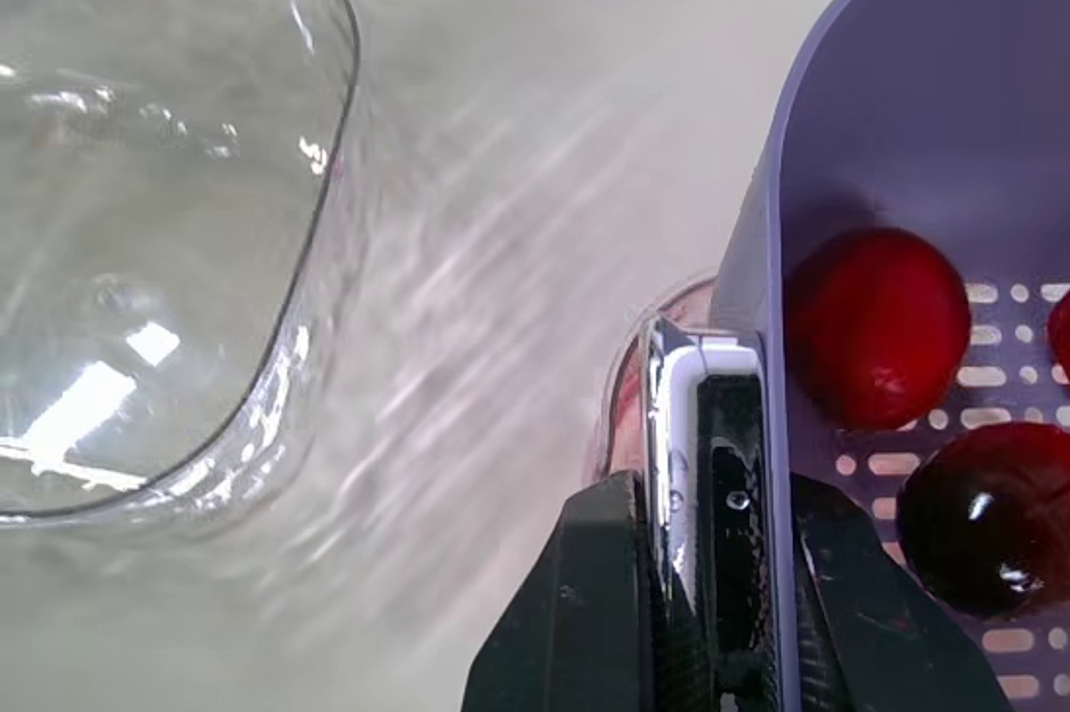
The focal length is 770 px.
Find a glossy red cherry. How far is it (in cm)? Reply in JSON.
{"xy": [1008, 535], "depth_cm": 10.8}
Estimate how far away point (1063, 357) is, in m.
0.133
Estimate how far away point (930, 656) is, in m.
0.060
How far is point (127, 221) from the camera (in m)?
0.226
